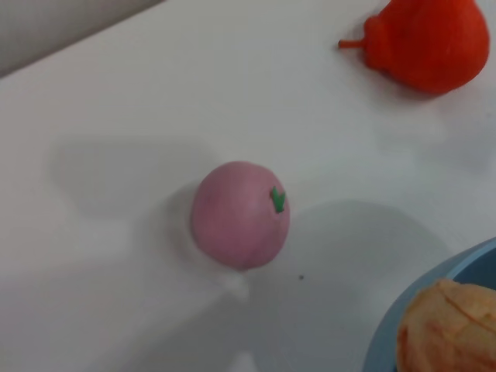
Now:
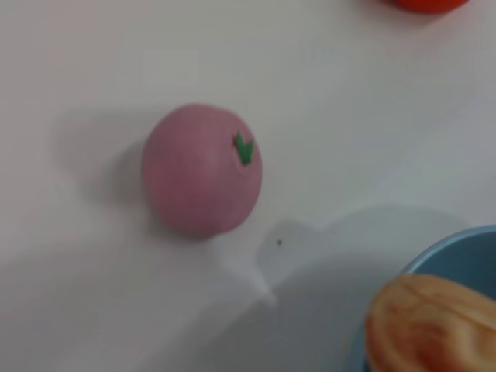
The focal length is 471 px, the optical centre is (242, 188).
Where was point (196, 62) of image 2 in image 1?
[236, 124]
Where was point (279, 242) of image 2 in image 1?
[301, 277]
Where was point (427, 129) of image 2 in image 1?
[426, 186]
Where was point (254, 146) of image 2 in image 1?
[285, 198]
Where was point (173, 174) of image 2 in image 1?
[222, 219]
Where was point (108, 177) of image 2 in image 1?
[162, 217]
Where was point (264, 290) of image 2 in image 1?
[288, 317]
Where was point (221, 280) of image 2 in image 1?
[252, 307]
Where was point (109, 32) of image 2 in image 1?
[166, 97]
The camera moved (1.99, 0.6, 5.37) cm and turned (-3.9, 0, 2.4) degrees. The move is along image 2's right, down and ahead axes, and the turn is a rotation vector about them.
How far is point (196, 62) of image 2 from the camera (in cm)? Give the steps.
In image 1: (236, 124)
Lens distortion: small
With the camera's turn undone = (236, 124) rotated by (3.9, 0, -2.4) degrees = (233, 91)
Parallax in x = 233 − 196 = 37 px
Pixels from centre = 233 − 242 = -9 px
Depth = (focal length × move right − pixels from centre × move ahead) ÷ parallax = (471 × 1.99 − (-9) × 5.37) ÷ 37 = (937.29 − (-48.33)) ÷ 37 = 985.62 ÷ 37 = 26.6 cm
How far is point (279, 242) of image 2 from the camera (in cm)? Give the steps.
In image 1: (301, 277)
Lens distortion: small
With the camera's turn undone = (301, 277) rotated by (3.9, 0, -2.4) degrees = (303, 242)
Parallax in x = 303 − 279 = 24 px
Pixels from centre = 303 − 242 = 61 px
Depth = (focal length × move right − pixels from centre × move ahead) ÷ parallax = (471 × 1.99 − 61 × 5.37) ÷ 24 = (937.29 − 327.57) ÷ 24 = 609.72 ÷ 24 = 25.4 cm
